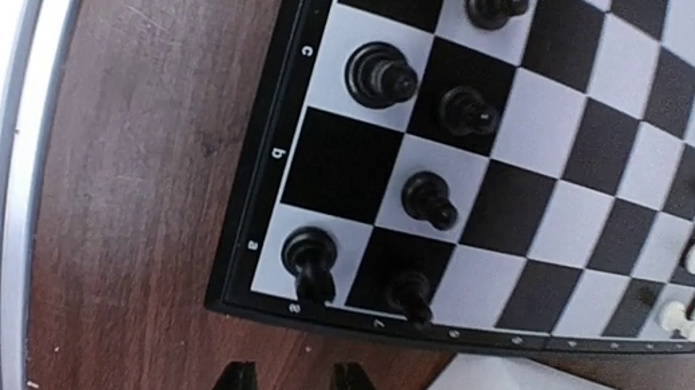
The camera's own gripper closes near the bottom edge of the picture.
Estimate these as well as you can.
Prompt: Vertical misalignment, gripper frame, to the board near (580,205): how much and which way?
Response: That's 0.8 centimeters up, gripper frame.

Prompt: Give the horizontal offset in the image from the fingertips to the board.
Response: Estimate: 10.8 centimeters to the right.

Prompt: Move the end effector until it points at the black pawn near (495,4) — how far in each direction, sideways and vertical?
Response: Just 5.8 centimeters to the right and 7.6 centimeters up.

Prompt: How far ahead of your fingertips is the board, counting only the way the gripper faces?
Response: Something like 6.0 centimeters.

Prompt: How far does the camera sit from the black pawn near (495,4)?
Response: The depth is 11.7 centimeters.

